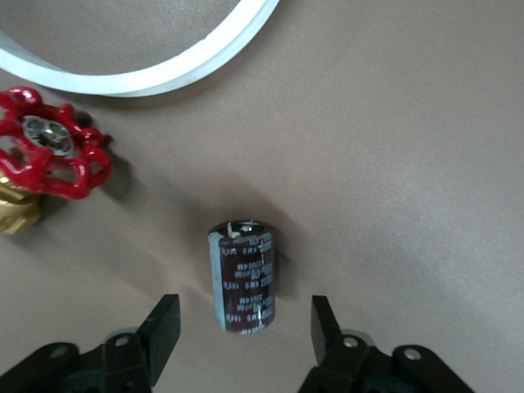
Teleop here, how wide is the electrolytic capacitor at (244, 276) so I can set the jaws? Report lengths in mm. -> 28 millimetres
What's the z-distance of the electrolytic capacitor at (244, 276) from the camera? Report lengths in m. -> 0.140 metres
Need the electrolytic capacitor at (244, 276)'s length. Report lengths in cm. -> 5.3 centimetres
